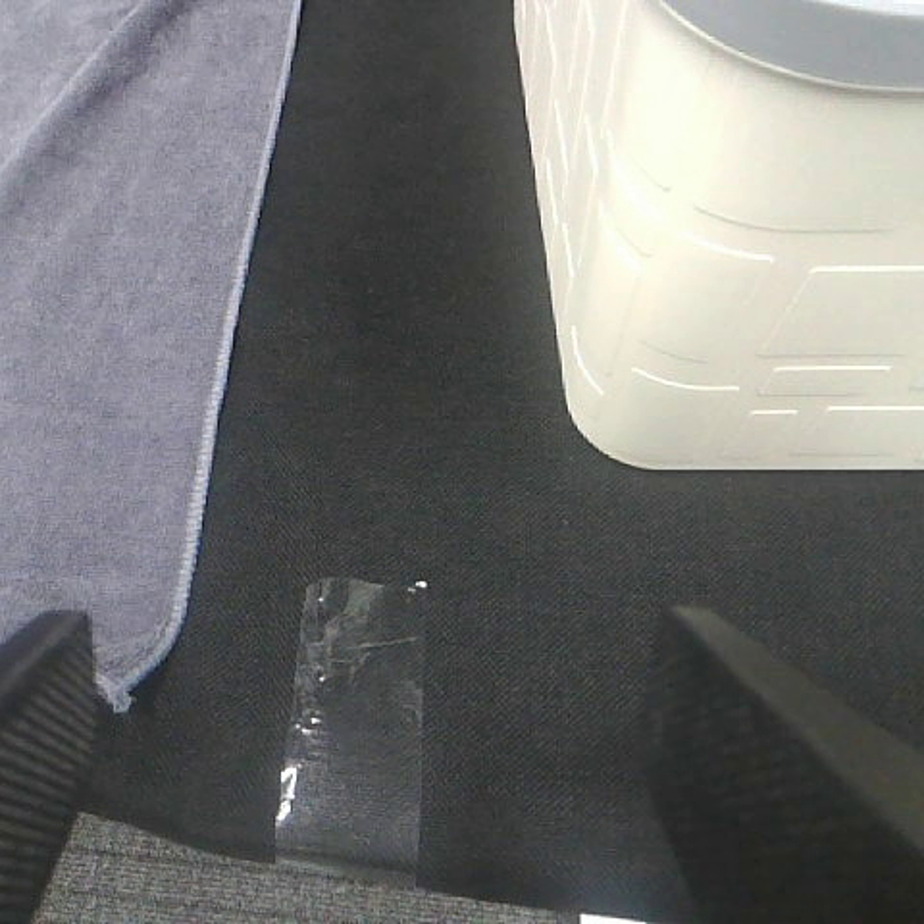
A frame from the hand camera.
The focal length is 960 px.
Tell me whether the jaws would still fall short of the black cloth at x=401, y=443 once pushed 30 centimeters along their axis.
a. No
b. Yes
a
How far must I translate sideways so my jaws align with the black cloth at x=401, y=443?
1.8 centimeters to the right
